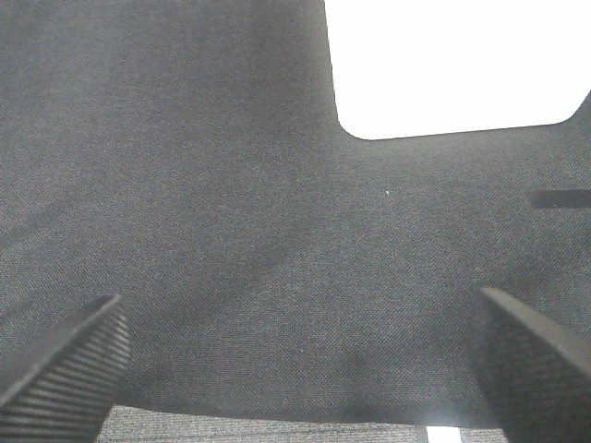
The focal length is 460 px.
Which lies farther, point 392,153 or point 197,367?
point 392,153

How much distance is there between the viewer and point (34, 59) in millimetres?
544

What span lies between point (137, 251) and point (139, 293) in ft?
0.128

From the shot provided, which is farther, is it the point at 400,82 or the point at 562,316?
the point at 400,82

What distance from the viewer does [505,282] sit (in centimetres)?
35.1

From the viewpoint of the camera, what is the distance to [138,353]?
0.344 metres

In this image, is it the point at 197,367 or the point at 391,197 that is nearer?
the point at 197,367

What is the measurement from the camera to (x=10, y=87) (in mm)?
520

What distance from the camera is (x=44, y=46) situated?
555mm

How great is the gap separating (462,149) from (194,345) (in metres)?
0.286

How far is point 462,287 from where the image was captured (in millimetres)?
352

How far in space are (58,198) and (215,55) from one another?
227 millimetres

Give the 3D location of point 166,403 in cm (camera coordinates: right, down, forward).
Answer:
(-9.0, 13.8, 32.4)

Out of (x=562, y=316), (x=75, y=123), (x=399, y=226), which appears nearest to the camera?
(x=562, y=316)

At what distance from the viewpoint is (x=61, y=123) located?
1.584 feet

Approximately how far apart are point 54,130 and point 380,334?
0.380 metres

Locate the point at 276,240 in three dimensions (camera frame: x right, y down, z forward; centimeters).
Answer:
(-1.6, 2.9, 38.7)

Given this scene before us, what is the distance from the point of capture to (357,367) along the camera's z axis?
12.85 inches

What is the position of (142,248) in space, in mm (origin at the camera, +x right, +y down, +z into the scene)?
(-130, 37, 393)

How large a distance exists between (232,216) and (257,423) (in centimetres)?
16.7

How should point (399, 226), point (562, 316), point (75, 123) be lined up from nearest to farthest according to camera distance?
point (562, 316)
point (399, 226)
point (75, 123)

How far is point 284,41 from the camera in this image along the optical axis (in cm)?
52.7

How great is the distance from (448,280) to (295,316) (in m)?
0.120
